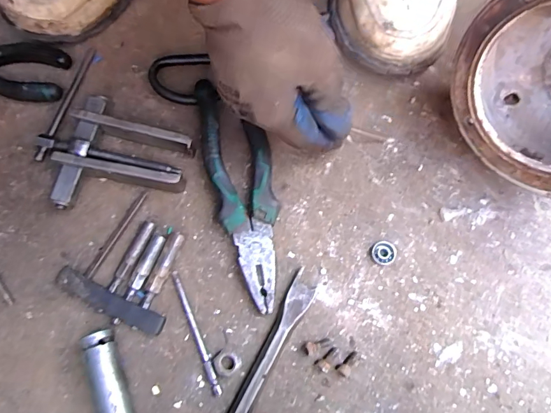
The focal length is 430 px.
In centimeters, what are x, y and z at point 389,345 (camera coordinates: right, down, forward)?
(8.7, 10.7, 32.9)

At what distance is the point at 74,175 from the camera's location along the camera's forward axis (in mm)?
346

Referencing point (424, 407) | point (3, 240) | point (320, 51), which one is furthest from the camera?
point (3, 240)

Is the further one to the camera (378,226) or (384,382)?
(378,226)

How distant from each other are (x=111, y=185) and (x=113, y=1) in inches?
6.80

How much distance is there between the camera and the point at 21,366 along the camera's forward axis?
0.323m

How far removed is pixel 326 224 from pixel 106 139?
0.203 meters

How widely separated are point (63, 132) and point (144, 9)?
14.3cm

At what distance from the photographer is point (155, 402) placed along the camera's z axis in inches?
12.46

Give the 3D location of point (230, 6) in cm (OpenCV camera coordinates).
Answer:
(-2.6, -11.7, 25.5)

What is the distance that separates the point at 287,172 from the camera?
14.59 inches

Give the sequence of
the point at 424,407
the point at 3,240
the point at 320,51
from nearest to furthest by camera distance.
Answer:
the point at 320,51
the point at 424,407
the point at 3,240

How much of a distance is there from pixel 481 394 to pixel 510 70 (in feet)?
0.801

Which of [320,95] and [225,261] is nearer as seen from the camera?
[320,95]

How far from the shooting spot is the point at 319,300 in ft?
1.112

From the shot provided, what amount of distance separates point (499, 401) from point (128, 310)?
28.7 cm

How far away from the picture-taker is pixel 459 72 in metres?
0.314

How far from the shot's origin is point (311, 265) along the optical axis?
13.64 inches

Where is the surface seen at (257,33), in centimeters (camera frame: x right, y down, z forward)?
(-1.1, -10.2, 25.8)

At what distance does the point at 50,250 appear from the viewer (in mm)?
348

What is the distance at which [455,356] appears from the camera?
32.7cm

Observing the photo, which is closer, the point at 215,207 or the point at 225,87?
the point at 225,87

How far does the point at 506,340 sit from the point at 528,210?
108 mm
